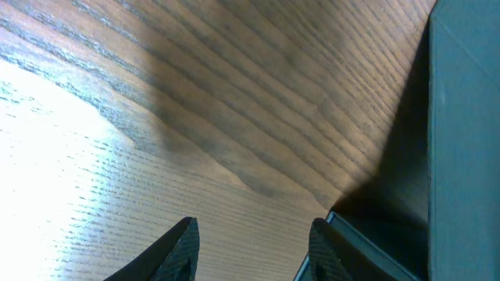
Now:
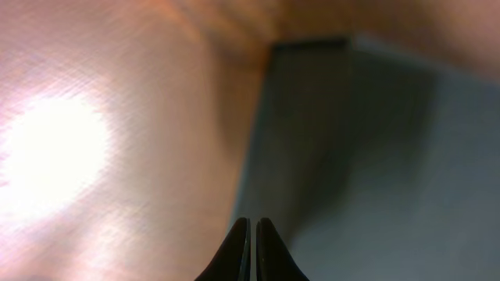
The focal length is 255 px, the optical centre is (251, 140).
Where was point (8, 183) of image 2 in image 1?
out of view
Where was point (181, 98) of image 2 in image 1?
[225, 230]
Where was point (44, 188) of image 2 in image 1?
out of view
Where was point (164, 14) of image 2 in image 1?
[214, 172]
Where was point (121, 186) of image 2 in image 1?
out of view
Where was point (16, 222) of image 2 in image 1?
out of view
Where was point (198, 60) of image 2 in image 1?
[240, 199]
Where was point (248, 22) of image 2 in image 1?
[280, 163]
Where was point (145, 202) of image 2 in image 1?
out of view
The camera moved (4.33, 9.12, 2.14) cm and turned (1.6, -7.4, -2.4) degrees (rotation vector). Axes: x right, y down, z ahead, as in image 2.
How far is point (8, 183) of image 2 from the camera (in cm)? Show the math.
Same point in image 1: out of view, so can't triangulate
Depth ≈ 14.1 cm
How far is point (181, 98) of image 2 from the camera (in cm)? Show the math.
Same point in image 1: (225, 230)
Lens distortion: small
With the camera's turn undone = (225, 230) rotated by (-1.6, 7.4, 2.4) degrees = (254, 237)
Disparity in y = 237 - 98 = 139 px
Pixels from centre = 237 - 140 = 97 px
Depth = (focal length × move down - pixels from centre × move ahead) / disparity = (255 × 9.12 - 97 × 2.14) / 139 = (2325.6 - 207.58) / 139 = 2118.02 / 139 = 15.2 cm
